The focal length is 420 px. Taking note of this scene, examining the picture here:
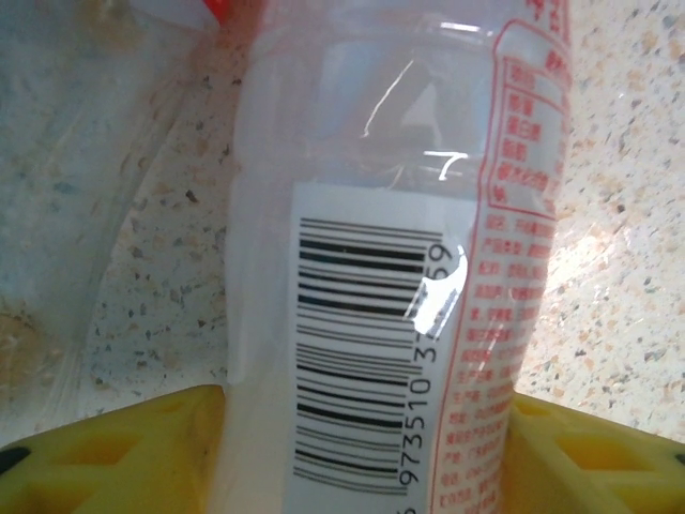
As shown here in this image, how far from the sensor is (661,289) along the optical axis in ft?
0.366

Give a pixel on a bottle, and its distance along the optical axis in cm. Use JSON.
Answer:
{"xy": [369, 321], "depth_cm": 5.7}

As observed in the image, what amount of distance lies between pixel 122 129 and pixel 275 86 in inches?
2.21

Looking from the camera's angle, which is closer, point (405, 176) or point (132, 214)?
point (405, 176)

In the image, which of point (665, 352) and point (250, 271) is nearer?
point (250, 271)

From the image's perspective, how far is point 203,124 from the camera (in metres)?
0.098

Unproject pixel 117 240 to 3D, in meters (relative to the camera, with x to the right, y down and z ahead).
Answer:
(-0.056, -0.004, 0.103)

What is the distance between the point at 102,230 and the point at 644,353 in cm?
14.9

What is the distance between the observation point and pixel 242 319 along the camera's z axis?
6.7 centimetres

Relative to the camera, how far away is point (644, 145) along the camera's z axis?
0.103 m

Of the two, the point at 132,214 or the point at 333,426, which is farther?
the point at 132,214

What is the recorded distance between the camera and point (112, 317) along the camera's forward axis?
107mm

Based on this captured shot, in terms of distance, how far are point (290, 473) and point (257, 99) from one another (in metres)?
0.059

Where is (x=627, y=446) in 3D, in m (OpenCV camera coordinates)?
(0.045, 0.030, 0.065)

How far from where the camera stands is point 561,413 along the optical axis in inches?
2.95

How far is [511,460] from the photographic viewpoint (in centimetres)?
7.3

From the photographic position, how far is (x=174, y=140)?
9.9 cm
